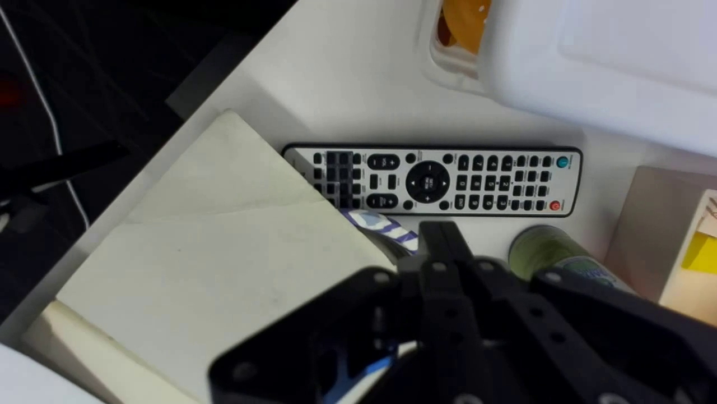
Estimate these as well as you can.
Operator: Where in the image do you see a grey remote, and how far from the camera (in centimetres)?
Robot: (456, 188), 28.1 centimetres
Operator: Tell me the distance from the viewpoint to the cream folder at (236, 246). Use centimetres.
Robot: I'd say 26.8 centimetres.
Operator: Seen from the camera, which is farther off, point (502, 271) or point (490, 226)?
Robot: point (490, 226)
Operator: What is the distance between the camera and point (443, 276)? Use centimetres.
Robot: About 12.2 centimetres from the camera.
